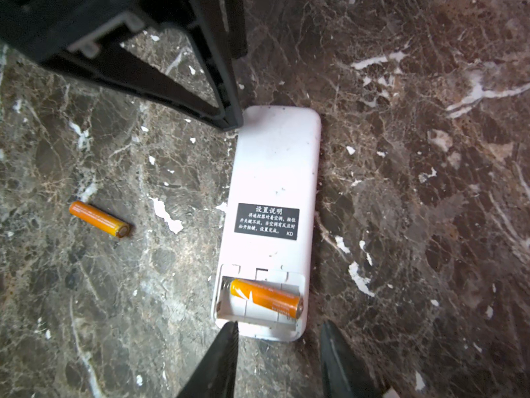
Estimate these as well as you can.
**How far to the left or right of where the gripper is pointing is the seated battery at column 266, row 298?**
left 0.4 centimeters

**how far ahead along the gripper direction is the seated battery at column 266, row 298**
2.5 centimeters

